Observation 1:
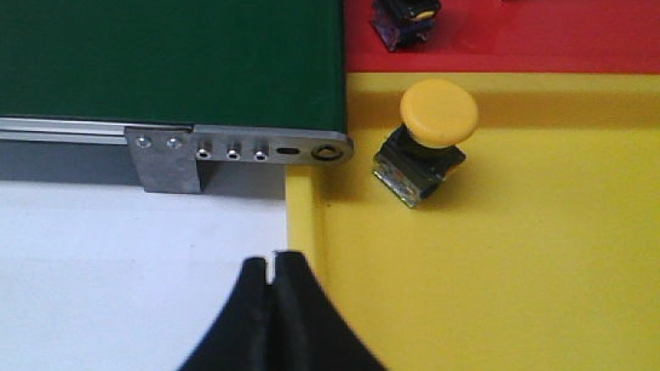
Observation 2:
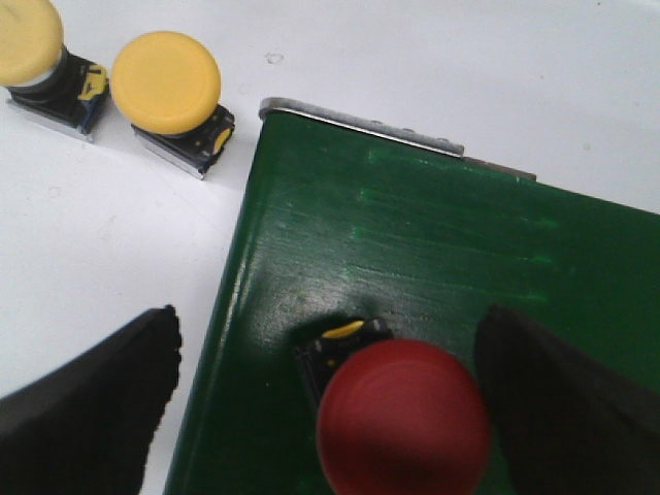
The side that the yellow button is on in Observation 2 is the left.
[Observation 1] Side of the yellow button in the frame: right.
